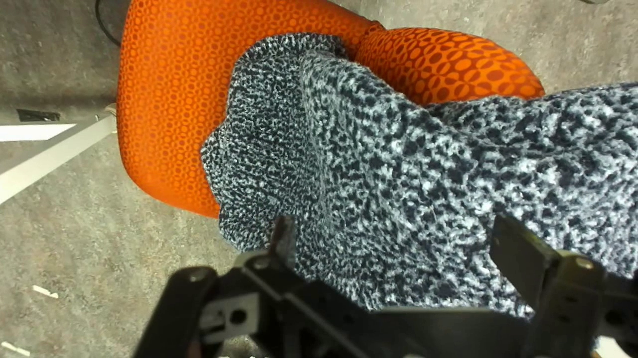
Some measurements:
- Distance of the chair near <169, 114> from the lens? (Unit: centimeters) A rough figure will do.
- 71cm
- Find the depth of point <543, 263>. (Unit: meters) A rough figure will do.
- 0.12m
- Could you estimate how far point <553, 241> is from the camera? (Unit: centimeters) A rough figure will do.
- 25cm
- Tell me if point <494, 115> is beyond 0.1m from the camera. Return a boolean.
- True
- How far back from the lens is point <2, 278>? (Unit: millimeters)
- 1568mm
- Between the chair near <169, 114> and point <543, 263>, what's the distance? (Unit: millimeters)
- 713mm
